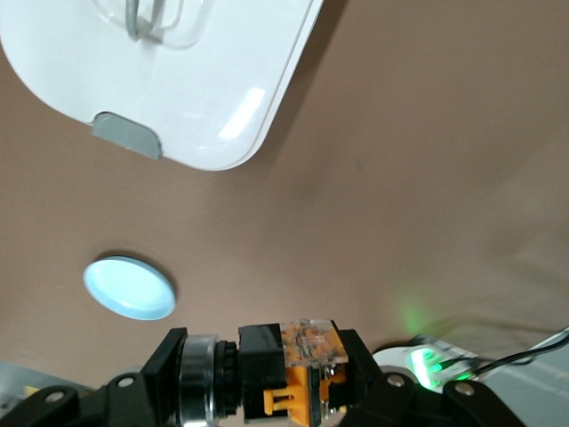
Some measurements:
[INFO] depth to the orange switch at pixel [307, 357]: 13.0 cm.
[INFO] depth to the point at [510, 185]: 47.3 cm.
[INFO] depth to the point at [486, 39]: 37.4 cm.
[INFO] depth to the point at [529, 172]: 45.8 cm.
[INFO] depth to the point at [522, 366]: 70.3 cm.
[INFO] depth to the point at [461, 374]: 71.9 cm.
